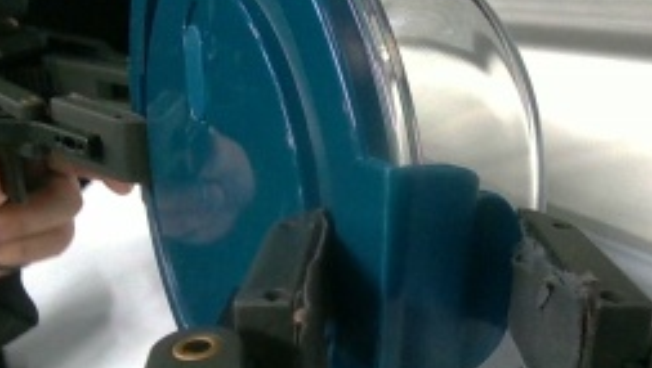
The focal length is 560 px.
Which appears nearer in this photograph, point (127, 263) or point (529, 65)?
point (529, 65)

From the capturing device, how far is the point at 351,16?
0.09 metres

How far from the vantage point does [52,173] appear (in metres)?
0.28

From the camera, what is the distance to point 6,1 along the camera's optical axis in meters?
0.26

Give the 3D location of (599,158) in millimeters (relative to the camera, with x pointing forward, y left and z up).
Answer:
(214, -107, 10)

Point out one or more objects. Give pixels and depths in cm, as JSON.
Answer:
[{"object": "dark teal lid", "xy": [243, 155], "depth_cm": 13.9}]

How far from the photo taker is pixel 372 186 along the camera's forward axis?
8.4 cm

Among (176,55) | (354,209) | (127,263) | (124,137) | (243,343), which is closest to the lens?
(243,343)

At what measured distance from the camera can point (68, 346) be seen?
14.96 inches

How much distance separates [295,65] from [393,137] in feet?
0.08

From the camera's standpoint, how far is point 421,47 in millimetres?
111

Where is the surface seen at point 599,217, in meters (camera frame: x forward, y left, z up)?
(0.197, -0.099, -0.012)

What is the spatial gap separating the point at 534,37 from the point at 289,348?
261 mm

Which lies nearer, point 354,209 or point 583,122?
point 354,209

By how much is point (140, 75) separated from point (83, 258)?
0.978 feet

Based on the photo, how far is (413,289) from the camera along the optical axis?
8.5 cm

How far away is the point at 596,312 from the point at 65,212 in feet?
0.89

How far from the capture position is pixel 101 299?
0.40 meters
